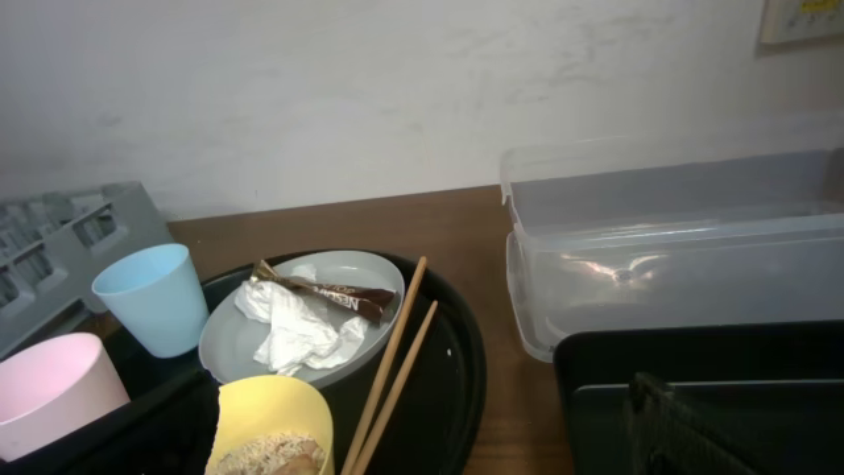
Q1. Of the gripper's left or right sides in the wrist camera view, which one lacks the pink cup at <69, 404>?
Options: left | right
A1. right

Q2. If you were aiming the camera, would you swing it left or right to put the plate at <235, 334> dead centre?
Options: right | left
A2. left

